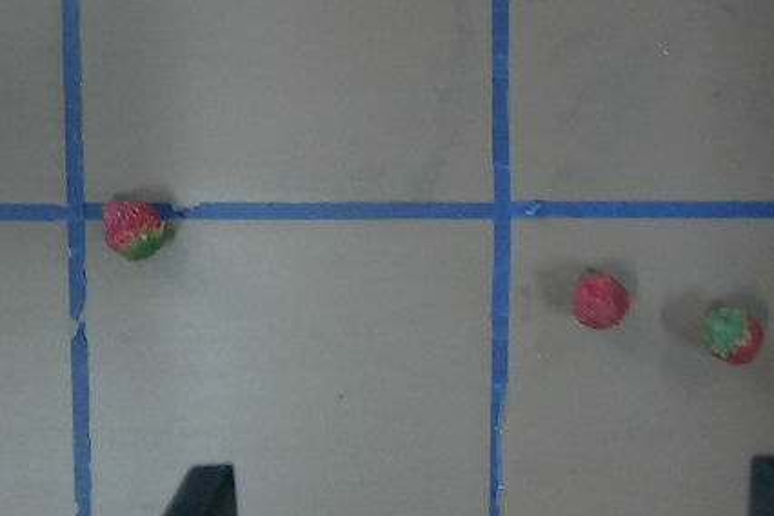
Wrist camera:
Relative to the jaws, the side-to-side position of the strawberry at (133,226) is 17.2 centimetres left.
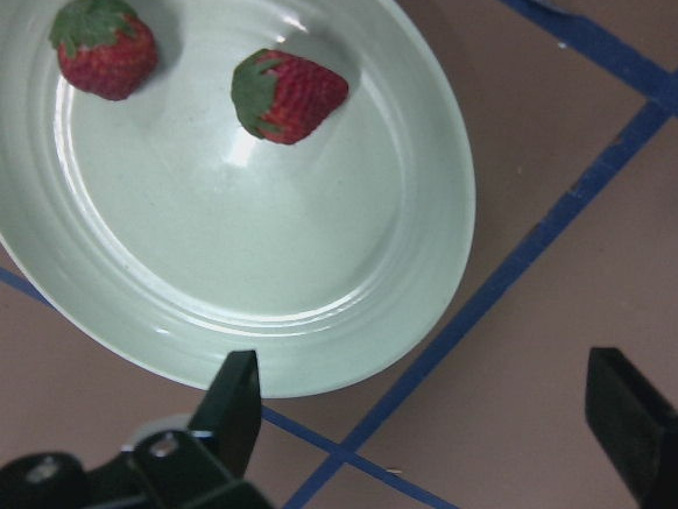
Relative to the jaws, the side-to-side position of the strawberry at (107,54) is 10.0 centimetres left.
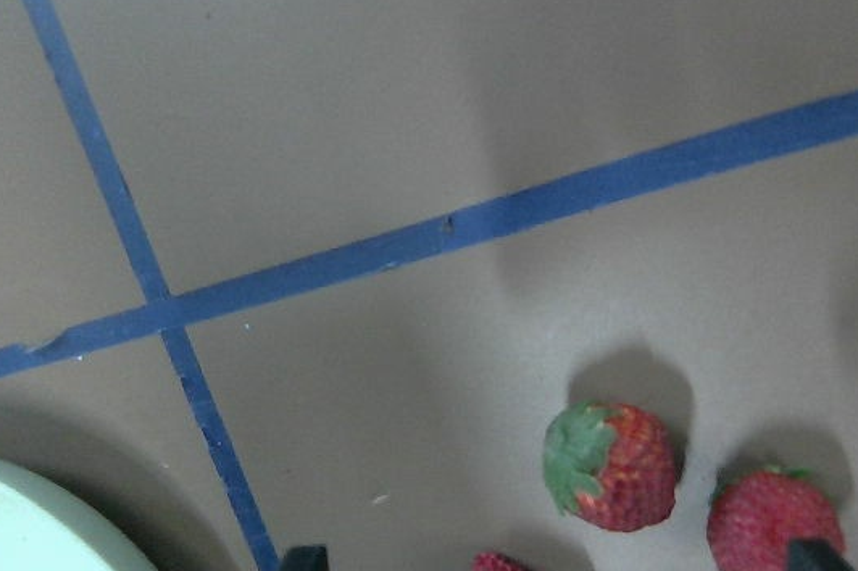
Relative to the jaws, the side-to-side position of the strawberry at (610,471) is 1.5 centimetres right.
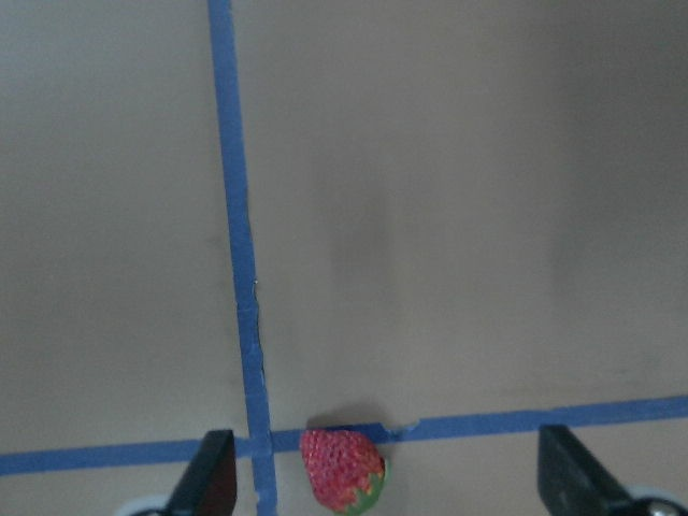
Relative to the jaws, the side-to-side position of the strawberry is 1.2 centimetres left.
